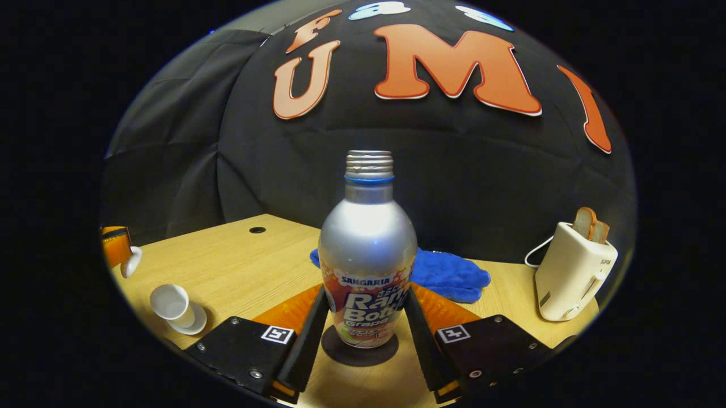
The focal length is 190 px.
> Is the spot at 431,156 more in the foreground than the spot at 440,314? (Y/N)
N
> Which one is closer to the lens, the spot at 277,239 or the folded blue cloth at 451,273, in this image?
Looks like the folded blue cloth at 451,273.
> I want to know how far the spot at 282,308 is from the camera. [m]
About 0.096 metres from the camera.
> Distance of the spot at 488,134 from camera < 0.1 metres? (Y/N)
N
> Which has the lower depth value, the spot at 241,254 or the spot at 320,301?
That's the spot at 320,301.
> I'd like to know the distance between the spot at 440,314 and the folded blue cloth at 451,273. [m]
Approximately 0.274 metres.
